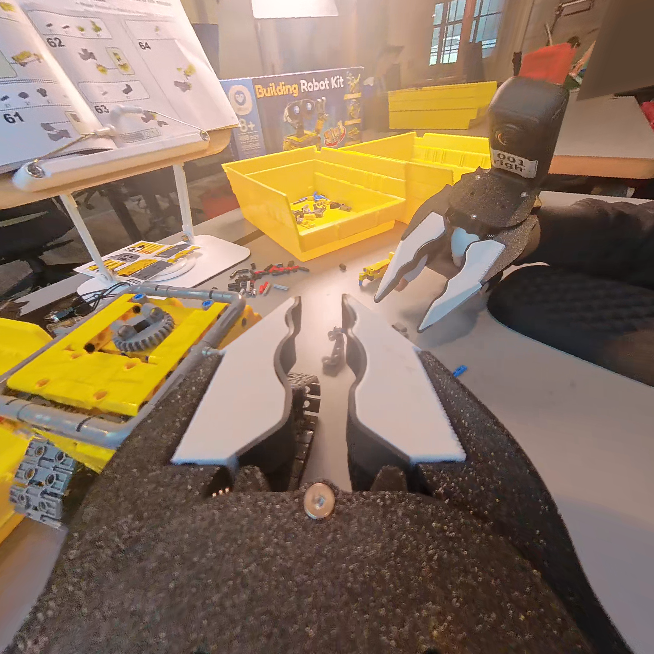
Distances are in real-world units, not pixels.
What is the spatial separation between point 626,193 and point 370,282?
0.594 m

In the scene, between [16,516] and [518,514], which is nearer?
[518,514]

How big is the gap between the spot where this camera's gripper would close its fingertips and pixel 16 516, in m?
0.238

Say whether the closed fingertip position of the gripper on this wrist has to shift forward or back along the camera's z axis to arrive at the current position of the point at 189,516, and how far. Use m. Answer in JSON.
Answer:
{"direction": "back", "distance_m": 0.103}

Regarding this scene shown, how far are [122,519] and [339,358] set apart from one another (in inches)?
8.55

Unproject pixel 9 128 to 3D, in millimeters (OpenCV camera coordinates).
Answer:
(-276, -173, 239)

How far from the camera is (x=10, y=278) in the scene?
2.014 m

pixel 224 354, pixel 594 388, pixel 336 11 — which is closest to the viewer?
pixel 224 354

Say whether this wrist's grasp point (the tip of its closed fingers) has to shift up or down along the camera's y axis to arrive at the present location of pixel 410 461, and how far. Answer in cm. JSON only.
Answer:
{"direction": "down", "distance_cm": 4.5}

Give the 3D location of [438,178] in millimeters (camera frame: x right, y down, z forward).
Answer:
(160, -213, 394)

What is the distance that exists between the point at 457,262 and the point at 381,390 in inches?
9.97

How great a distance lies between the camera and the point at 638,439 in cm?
19.1

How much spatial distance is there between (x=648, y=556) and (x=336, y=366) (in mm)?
217

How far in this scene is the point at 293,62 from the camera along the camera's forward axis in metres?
0.564

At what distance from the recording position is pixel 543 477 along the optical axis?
0.179 metres

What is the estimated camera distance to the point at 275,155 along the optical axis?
569mm

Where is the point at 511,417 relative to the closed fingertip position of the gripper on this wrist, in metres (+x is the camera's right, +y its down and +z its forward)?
(0.141, 0.084, 0.058)

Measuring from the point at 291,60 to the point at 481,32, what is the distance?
18.601ft

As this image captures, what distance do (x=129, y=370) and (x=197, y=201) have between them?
2.642 meters

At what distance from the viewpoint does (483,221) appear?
0.244 m

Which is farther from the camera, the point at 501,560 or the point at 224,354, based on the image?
the point at 224,354

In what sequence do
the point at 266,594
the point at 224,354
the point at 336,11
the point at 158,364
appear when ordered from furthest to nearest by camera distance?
the point at 336,11 > the point at 158,364 > the point at 224,354 > the point at 266,594

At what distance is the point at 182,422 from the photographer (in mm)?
71

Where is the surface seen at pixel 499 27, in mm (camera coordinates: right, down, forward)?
(2480, -4312, 3944)

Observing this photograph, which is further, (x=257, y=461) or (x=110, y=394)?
(x=110, y=394)

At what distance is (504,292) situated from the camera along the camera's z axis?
0.299 metres

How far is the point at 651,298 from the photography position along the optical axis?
267 millimetres
